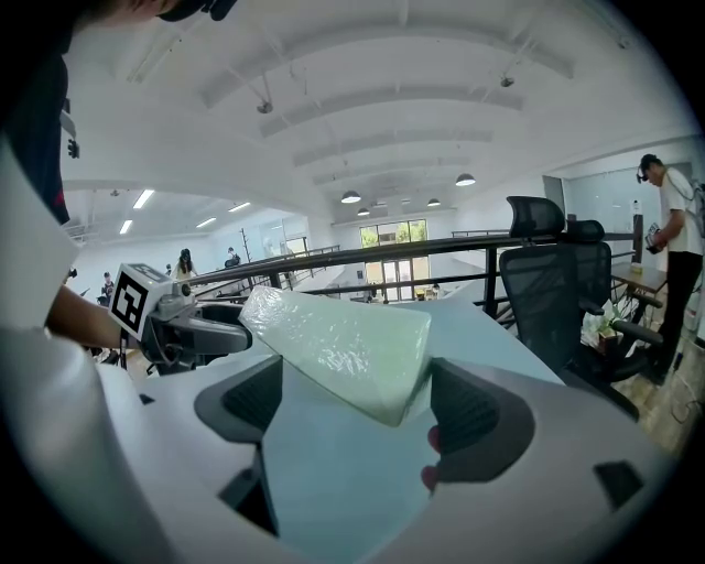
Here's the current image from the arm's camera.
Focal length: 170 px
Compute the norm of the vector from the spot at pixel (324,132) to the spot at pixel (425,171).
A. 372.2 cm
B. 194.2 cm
A
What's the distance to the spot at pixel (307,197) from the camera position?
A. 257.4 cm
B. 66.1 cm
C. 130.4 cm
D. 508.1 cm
D
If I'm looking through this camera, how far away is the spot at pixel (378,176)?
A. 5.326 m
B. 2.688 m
A
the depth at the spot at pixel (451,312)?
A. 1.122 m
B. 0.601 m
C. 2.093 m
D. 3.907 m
B
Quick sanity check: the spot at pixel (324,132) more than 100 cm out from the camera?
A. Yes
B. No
A
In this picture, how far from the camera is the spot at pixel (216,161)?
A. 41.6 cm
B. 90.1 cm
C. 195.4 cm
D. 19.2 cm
C
